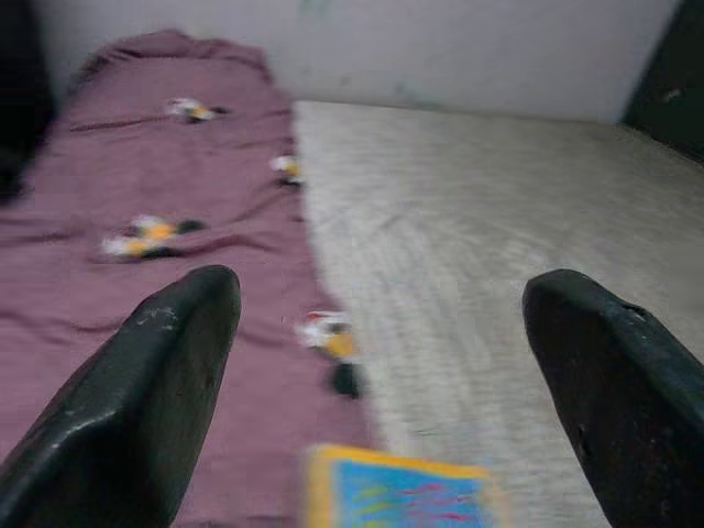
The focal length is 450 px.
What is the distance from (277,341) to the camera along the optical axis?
1.705 feet

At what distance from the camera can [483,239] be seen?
0.823 metres

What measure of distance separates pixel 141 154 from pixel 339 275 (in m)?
0.473

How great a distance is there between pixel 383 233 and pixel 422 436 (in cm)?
39.2

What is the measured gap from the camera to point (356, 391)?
1.627ft

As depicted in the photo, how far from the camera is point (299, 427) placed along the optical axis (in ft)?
1.442

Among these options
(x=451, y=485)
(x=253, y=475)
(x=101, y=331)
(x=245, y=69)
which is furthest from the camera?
(x=245, y=69)

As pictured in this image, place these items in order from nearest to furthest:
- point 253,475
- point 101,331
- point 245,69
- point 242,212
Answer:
point 253,475, point 101,331, point 242,212, point 245,69

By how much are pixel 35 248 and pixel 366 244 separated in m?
0.479

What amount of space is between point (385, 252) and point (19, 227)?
0.542 meters

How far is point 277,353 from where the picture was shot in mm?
509

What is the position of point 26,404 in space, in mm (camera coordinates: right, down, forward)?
(-309, 133, 422)

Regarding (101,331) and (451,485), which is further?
(101,331)

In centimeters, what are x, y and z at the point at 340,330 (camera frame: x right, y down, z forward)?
(-1.8, 8.3, 55.6)

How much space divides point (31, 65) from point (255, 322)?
98.5 centimetres

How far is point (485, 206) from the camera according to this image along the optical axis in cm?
93.1

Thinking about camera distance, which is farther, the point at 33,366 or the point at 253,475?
the point at 33,366

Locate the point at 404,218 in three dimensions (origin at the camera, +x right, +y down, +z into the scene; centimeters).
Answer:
(9.2, -8.5, 84.5)

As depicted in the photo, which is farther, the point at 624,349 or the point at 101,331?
the point at 101,331

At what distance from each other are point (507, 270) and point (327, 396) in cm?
42.0

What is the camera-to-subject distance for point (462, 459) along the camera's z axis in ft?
1.529

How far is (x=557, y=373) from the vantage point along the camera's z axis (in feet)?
0.291

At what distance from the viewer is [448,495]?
1.378ft
